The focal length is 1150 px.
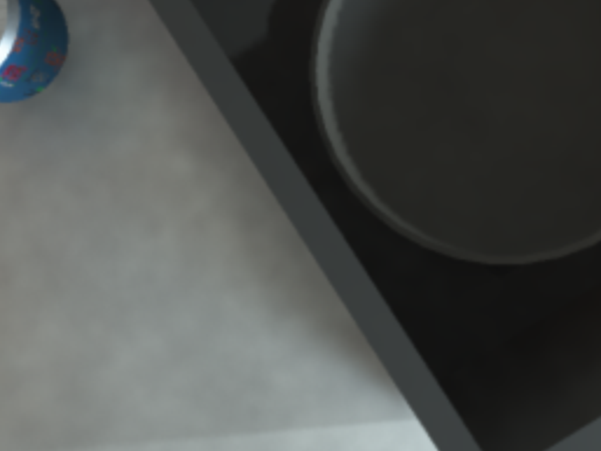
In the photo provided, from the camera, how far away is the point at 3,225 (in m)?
0.595

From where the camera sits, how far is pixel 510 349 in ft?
1.903

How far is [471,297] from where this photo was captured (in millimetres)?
598

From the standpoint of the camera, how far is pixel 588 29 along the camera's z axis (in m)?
0.481

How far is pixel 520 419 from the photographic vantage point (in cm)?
47.9

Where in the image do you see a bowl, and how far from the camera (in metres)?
(506, 68), 0.496 metres

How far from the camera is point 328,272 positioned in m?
0.428

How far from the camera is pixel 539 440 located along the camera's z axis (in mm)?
446
